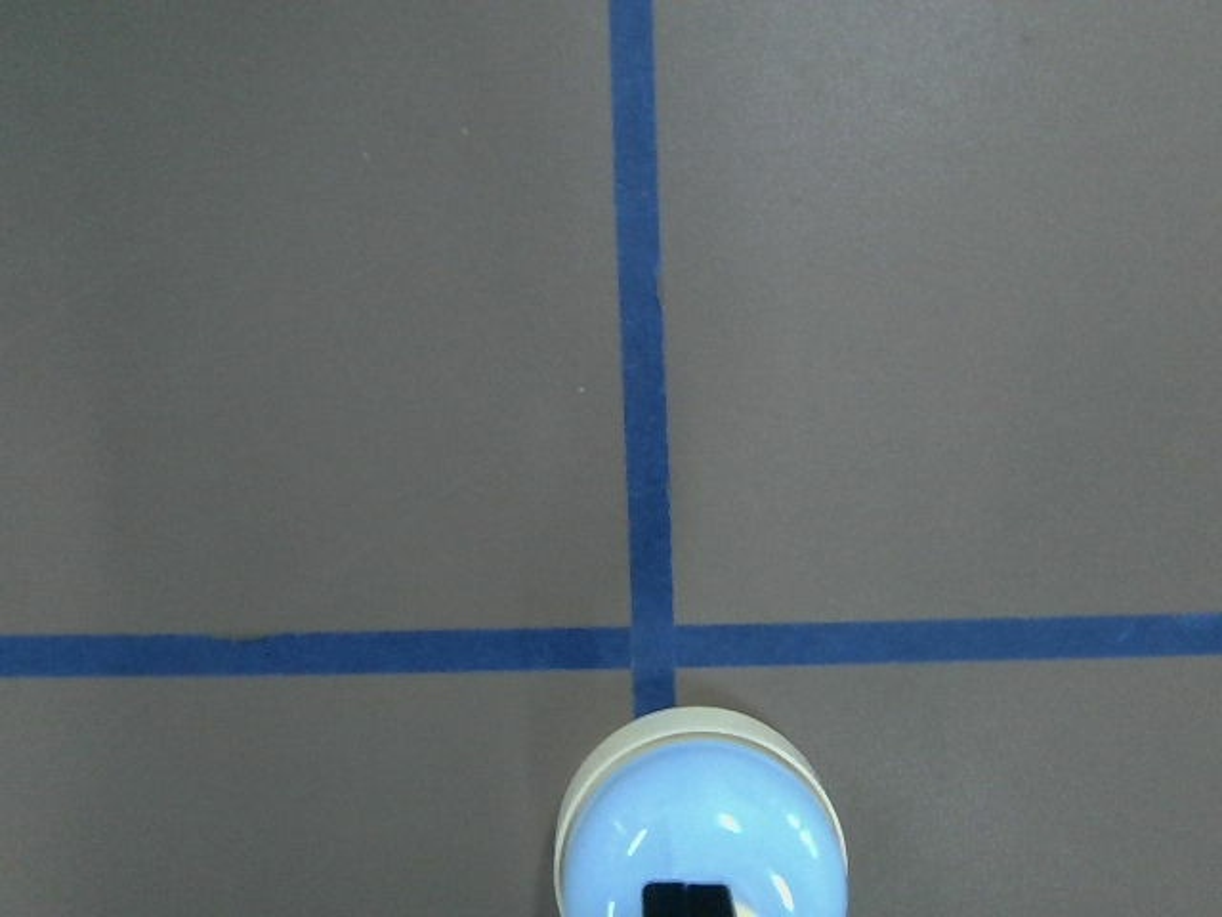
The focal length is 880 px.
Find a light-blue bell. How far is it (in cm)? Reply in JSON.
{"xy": [701, 828], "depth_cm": 17.1}
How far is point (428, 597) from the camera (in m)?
0.21
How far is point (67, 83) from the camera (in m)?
0.20
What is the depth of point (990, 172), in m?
0.20
